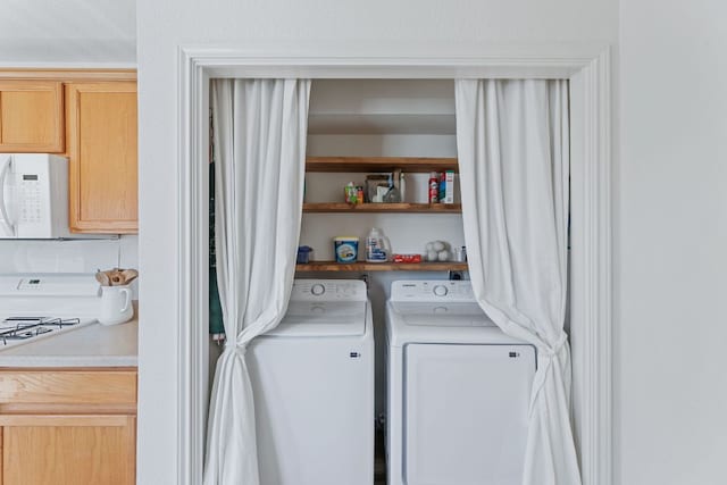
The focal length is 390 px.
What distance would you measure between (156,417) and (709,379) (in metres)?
1.74

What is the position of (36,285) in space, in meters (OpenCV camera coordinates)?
(-1.98, 0.26, 2.37)

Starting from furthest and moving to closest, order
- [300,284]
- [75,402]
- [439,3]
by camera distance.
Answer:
1. [300,284]
2. [75,402]
3. [439,3]

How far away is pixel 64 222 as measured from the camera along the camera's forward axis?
2.22 meters

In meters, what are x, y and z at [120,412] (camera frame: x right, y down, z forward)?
(-1.04, 0.73, 1.68)

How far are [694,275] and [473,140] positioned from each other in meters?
0.85

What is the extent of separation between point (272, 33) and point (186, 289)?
962 millimetres

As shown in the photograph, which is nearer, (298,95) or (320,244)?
(298,95)

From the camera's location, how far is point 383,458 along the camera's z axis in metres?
2.30

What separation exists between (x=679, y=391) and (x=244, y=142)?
1693mm

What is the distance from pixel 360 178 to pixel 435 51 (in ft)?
3.67

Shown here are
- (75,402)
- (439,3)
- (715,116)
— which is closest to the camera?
(715,116)

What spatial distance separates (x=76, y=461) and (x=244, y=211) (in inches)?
51.4

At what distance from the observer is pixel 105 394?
5.52 feet

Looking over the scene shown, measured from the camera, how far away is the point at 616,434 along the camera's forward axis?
4.63 feet

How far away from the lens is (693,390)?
1.10m

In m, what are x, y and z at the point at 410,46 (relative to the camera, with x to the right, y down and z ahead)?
(0.17, -0.70, 1.39)

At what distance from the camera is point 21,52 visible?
2.21m

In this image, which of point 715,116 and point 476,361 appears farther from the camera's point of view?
point 476,361

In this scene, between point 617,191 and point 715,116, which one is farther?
point 617,191

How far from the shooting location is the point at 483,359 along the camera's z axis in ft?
5.18

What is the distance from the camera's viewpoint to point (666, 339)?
3.95 ft

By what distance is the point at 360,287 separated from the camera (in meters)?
2.24
